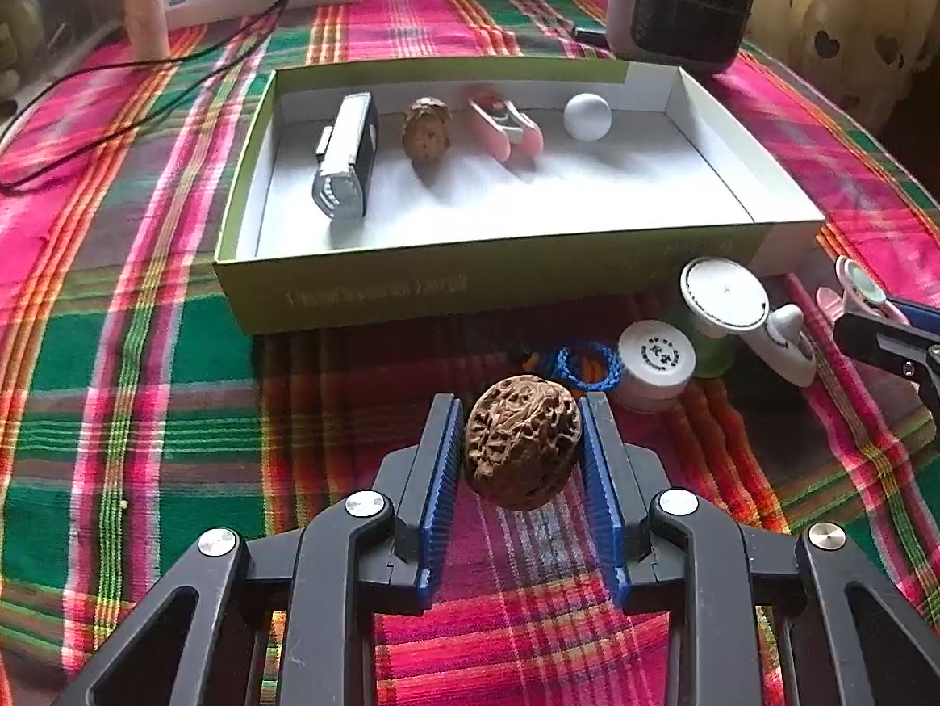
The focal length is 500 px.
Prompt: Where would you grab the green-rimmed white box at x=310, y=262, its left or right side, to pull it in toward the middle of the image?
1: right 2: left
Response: 1

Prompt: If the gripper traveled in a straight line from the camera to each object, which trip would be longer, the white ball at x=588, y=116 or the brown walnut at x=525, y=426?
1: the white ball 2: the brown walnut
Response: 1

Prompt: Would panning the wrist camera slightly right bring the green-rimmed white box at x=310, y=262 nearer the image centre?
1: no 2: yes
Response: 1

